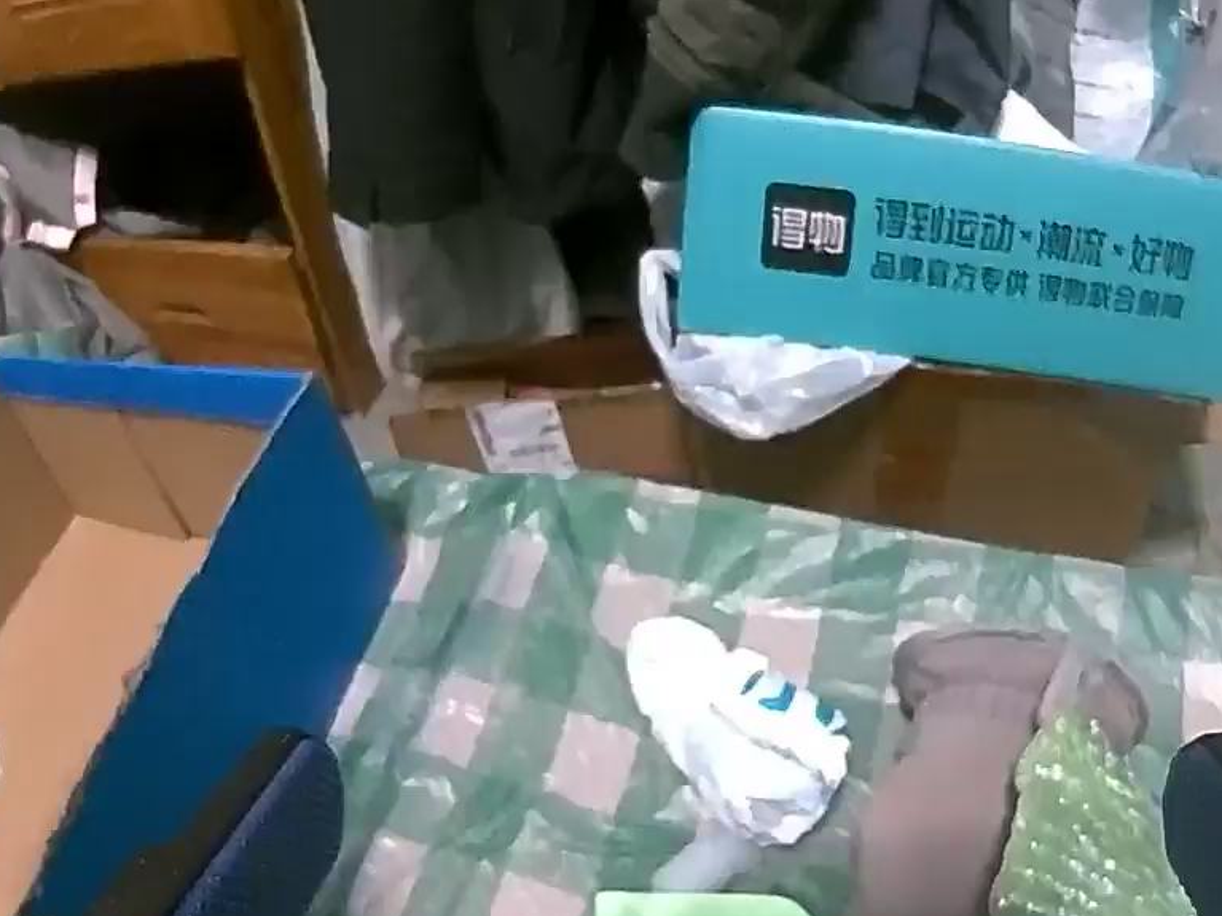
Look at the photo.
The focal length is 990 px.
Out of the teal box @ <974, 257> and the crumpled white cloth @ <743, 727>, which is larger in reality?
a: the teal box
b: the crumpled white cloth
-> a
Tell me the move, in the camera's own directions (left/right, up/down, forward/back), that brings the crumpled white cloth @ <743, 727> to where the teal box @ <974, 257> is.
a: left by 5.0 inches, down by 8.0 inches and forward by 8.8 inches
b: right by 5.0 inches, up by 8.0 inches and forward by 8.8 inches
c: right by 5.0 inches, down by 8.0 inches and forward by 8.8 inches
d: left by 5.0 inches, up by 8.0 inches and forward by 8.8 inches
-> b
